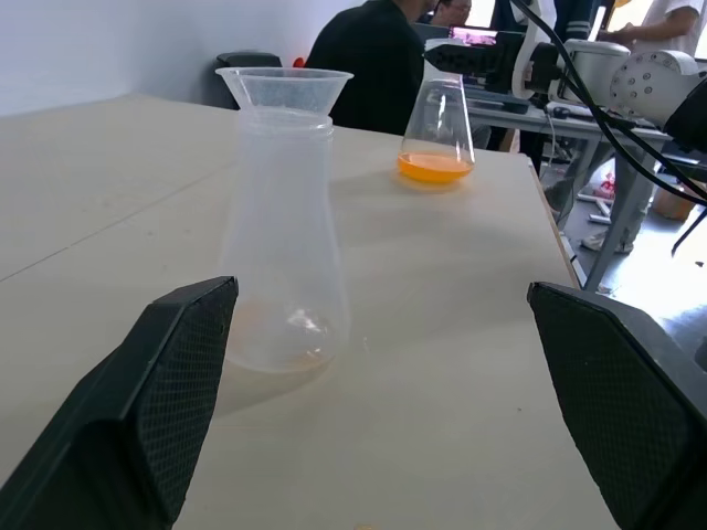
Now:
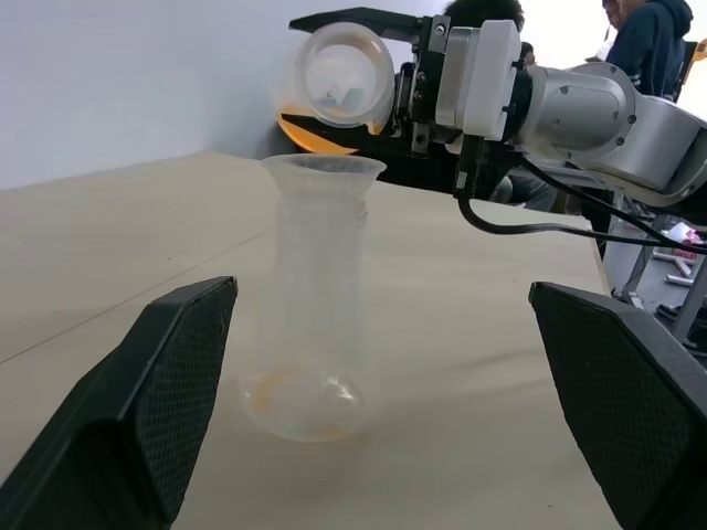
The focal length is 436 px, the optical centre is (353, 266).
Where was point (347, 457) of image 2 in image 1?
[323, 384]
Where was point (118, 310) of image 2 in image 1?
[54, 261]
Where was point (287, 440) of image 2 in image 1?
[260, 373]
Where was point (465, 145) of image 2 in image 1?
moved
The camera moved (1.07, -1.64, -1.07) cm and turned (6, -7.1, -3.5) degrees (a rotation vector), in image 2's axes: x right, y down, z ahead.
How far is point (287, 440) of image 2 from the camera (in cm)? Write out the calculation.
Match in image 1: (260, 373)
Lens distortion: small
Corrected for the turn = (260, 373) rotated by (-6, 7.1, 3.5) degrees = (306, 416)
Parallax in y = 416 − 440 = -24 px
Pixels from centre = 416 − 266 = 150 px
Depth = (focal length × move down − pixels from centre × move ahead) ÷ parallax = (436 × (-1.64) − 150 × (-1.07)) ÷ (-24) = (-715.04 − (-160.5)) ÷ (-24) = -554.54 ÷ (-24) = 23.1 cm
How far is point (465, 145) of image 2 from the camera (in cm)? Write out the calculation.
Match in image 1: it moved, so can't triangulate
Depth ≈ 22.2 cm
